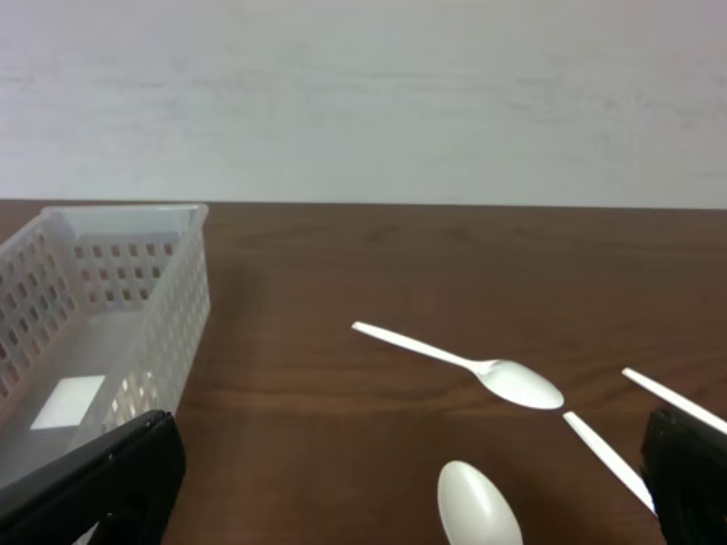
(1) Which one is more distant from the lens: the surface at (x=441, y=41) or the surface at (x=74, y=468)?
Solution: surface at (x=441, y=41)
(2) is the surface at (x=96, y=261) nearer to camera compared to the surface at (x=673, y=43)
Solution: yes
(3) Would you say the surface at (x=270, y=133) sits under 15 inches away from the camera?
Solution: no
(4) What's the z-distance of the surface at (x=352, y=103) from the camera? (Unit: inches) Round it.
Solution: 22
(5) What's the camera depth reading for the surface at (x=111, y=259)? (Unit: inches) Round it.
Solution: 16
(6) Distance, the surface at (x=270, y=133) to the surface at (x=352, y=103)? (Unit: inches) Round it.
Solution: 4
